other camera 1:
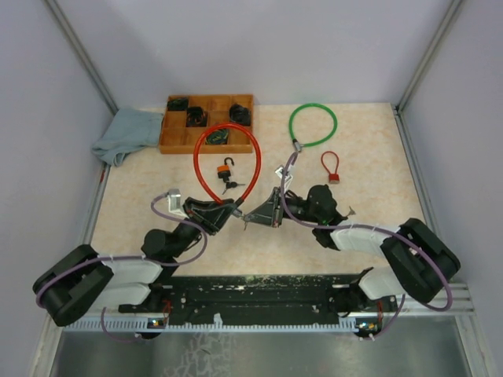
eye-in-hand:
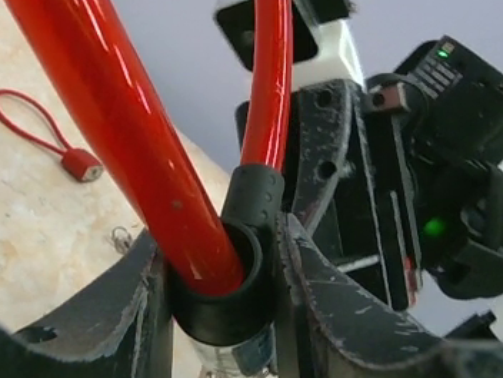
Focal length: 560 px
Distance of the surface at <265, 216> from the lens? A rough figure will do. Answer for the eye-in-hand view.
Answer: I'd estimate 0.13m.
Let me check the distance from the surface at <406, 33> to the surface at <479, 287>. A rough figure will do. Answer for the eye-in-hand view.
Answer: Approximately 0.49m.
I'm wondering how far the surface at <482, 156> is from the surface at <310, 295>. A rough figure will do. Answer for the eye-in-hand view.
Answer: Somewhere around 0.25m.
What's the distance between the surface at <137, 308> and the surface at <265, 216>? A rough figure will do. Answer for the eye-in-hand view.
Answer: Around 0.05m, point to point.
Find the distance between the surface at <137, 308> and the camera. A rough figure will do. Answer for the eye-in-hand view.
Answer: About 0.08m from the camera.
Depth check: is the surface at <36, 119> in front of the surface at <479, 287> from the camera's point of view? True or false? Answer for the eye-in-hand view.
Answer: false
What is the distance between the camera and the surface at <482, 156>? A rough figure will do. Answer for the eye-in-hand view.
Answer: Its depth is about 0.31m.
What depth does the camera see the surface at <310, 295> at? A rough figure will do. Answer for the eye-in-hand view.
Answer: The camera is 0.09m from the surface at <310, 295>.
